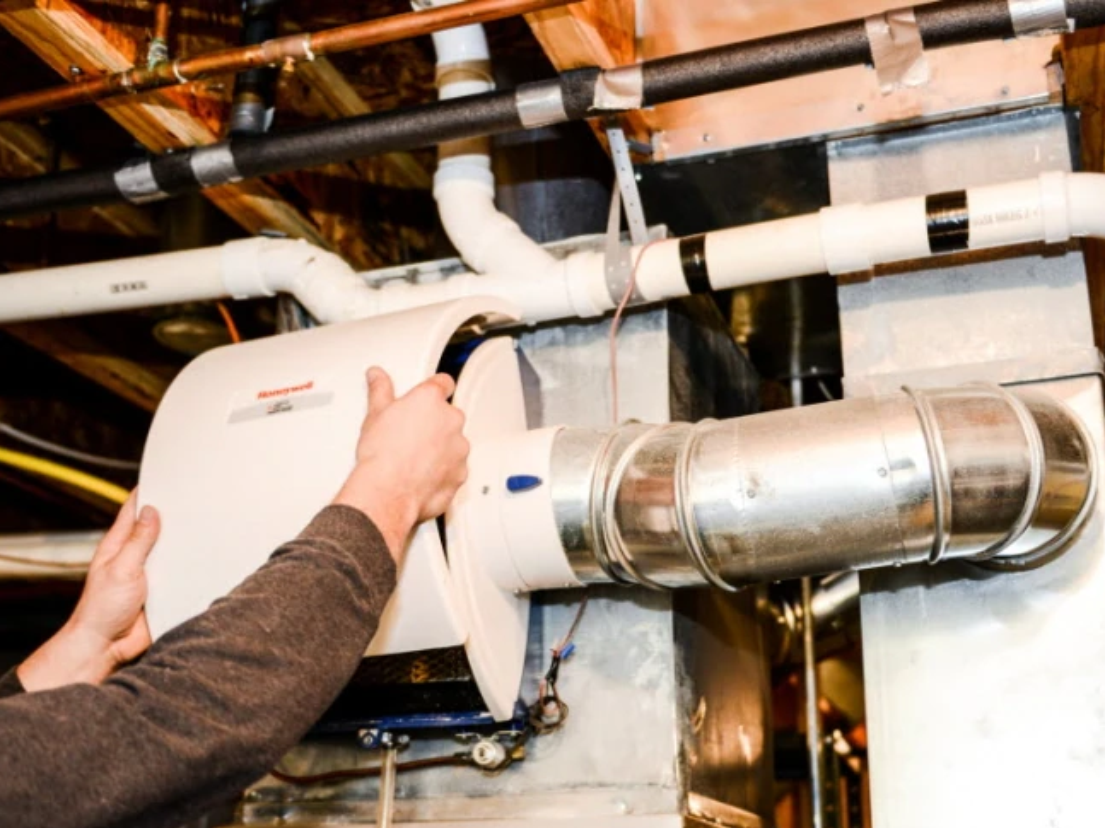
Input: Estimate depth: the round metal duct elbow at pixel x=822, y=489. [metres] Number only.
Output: 1.23
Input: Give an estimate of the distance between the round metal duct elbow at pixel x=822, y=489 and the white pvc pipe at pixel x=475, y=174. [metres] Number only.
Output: 0.57
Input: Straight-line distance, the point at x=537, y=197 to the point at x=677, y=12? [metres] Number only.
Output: 0.32
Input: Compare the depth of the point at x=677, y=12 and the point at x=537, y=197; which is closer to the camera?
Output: point at x=677, y=12
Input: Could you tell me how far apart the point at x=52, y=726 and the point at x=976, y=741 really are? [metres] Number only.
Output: 0.79
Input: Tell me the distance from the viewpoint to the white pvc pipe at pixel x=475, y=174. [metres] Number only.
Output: 1.57
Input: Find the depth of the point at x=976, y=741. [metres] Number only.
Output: 1.34
